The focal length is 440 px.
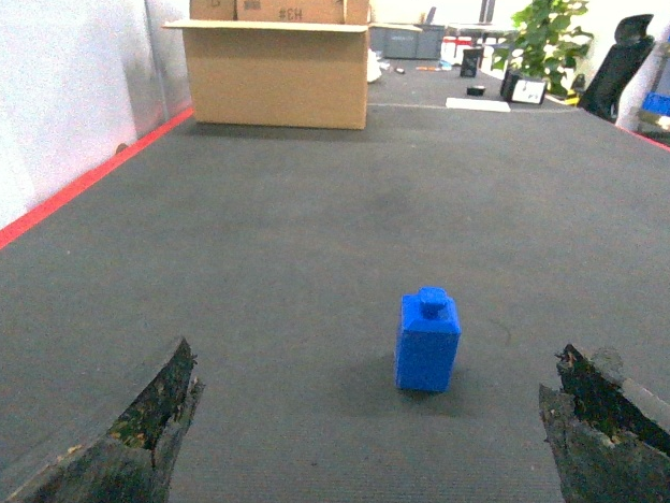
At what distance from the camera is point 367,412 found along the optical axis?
14.08 inches

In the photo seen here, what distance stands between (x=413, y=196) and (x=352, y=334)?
0.40 m

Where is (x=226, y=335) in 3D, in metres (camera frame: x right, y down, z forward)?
(-0.110, 0.085, 0.438)

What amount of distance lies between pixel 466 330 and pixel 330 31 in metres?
0.85

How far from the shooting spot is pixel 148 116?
1.11m

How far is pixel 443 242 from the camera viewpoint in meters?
0.62

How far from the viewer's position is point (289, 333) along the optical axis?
1.450 feet

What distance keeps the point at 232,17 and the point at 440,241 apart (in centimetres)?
83.7

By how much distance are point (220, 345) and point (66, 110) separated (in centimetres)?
62.8

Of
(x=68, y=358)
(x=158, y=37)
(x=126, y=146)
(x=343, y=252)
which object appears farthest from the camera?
(x=158, y=37)

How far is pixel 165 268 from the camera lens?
54.8cm

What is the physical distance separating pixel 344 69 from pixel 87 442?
1.13 m

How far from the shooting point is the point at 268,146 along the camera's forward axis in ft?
3.32

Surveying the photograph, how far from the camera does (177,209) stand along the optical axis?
0.71 m

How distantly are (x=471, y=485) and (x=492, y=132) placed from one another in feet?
3.50

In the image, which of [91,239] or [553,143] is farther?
[553,143]

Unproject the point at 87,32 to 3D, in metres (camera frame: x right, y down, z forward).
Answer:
(-0.475, -0.421, 0.848)

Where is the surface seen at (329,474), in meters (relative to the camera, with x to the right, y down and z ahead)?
(-0.004, 0.163, 0.311)

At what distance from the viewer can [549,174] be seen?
2.965 feet

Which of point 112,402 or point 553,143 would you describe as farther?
point 553,143

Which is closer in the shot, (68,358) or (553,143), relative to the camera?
(68,358)

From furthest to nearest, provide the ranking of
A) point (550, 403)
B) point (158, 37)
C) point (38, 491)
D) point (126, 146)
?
point (158, 37), point (126, 146), point (550, 403), point (38, 491)

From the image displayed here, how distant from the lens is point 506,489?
30.2 centimetres
